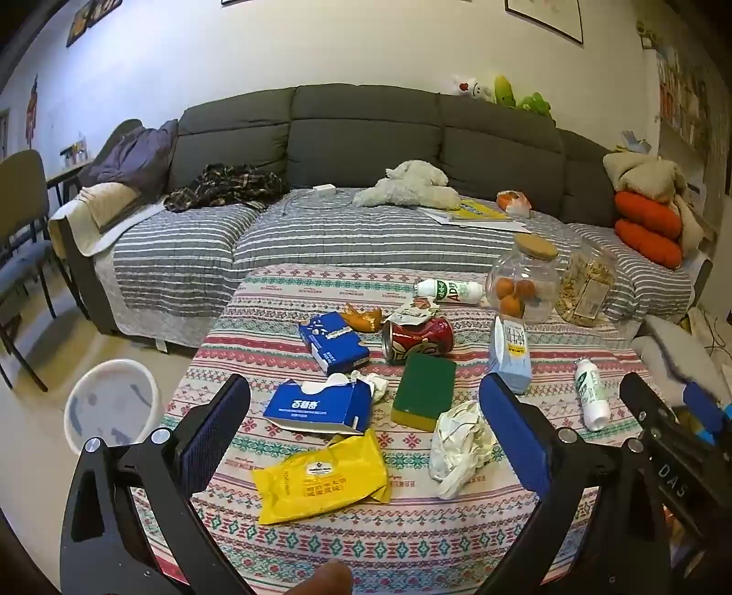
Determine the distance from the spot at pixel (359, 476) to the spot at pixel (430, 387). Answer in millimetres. 123 mm
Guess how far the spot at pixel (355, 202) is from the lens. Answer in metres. 0.760 m
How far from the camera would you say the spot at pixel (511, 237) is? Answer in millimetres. 595 mm
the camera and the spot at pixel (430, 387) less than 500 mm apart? Yes
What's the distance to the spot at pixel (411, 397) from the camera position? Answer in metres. 0.278 m
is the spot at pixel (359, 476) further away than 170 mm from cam Yes
